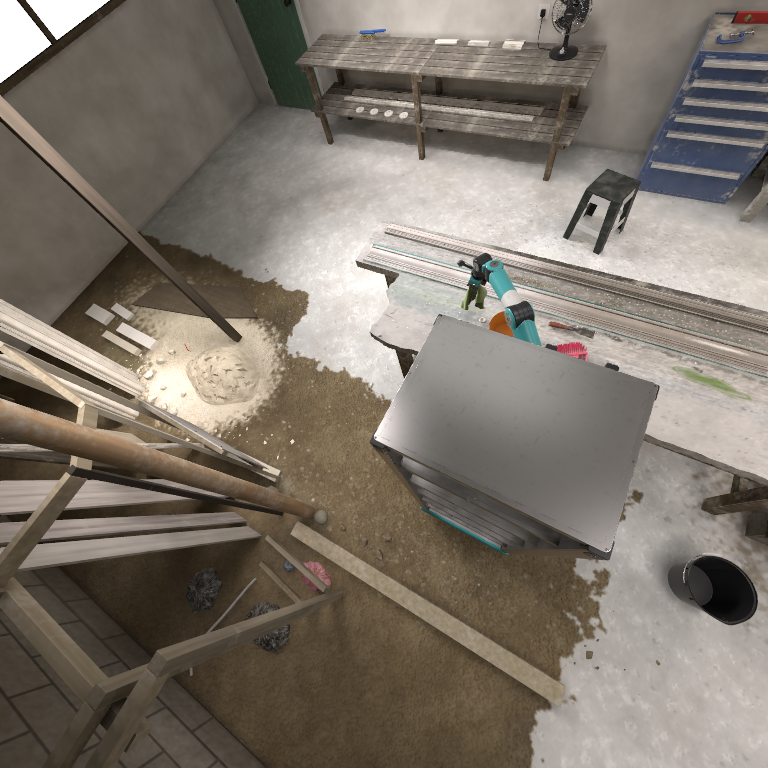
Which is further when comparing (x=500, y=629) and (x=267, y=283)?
(x=267, y=283)

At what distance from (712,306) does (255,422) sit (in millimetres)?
2895

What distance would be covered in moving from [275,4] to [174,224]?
245.6 centimetres

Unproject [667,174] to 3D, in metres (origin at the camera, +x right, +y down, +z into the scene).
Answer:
(2.287, -1.690, 2.898)

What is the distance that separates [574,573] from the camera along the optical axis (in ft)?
6.732

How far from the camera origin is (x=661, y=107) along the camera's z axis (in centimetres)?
292.3

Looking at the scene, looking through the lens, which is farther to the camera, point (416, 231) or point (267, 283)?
point (267, 283)

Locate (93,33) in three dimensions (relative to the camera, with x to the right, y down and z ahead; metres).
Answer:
(-2.607, -3.146, 3.223)

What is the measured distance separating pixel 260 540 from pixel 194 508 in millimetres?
594

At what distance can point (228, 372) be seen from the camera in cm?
296.2

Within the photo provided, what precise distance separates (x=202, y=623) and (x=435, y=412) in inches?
95.31

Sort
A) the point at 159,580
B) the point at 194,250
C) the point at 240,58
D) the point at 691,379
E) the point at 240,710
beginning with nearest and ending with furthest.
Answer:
the point at 691,379 < the point at 240,710 < the point at 159,580 < the point at 194,250 < the point at 240,58

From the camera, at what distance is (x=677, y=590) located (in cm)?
186.9

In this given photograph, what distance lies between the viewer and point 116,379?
2943 mm

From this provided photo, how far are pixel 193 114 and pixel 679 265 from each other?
5214mm

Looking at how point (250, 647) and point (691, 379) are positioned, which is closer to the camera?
point (691, 379)

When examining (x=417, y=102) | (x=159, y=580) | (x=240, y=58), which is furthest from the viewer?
(x=240, y=58)

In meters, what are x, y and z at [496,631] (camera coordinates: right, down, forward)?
(0.628, 1.382, 2.006)

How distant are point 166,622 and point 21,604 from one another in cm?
161.8

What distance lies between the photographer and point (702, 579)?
193.5cm

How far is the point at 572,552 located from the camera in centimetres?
80.1

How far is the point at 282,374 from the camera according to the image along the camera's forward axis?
9.750 ft

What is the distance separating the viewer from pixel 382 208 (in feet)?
11.735
